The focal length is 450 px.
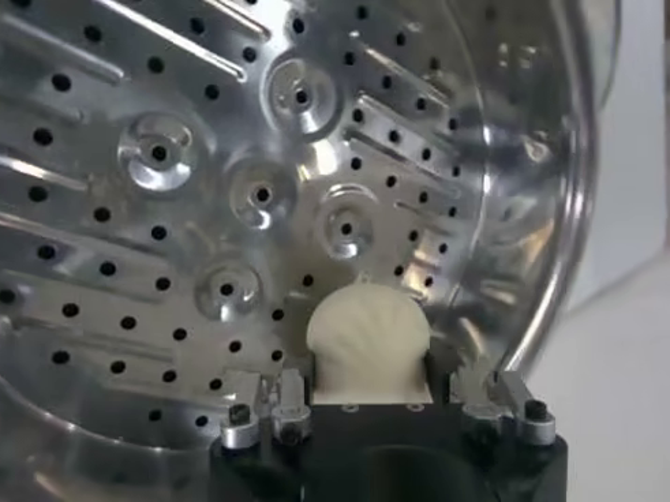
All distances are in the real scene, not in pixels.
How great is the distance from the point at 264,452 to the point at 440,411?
2.44 inches

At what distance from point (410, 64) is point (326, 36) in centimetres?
4.8

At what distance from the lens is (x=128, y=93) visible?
0.634 ft

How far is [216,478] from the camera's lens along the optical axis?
13.7 centimetres

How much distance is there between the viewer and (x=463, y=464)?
132 millimetres

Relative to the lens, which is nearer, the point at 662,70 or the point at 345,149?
the point at 345,149

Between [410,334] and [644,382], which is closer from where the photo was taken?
[410,334]

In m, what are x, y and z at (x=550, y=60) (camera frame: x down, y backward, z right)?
(-0.087, -0.201, 0.098)

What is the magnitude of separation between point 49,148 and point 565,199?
23.8 centimetres

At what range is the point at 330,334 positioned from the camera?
0.231 metres

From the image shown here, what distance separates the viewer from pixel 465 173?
261mm

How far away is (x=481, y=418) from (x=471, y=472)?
0.81 inches

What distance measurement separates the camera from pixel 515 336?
0.254m

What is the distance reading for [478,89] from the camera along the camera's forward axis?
0.244 metres

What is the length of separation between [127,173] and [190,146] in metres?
0.029

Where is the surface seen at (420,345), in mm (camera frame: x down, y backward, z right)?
(49, -229, 44)

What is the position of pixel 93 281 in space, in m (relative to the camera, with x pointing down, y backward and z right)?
(0.014, -0.203, -0.107)

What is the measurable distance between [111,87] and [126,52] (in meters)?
0.016

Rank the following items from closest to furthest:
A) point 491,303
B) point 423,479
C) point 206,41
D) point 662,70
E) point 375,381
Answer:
1. point 423,479
2. point 206,41
3. point 375,381
4. point 491,303
5. point 662,70

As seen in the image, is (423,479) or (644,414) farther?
(644,414)

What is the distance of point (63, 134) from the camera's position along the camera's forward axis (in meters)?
0.187

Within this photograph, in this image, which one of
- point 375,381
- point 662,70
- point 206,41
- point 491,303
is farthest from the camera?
point 662,70

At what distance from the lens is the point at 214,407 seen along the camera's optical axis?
0.259 meters
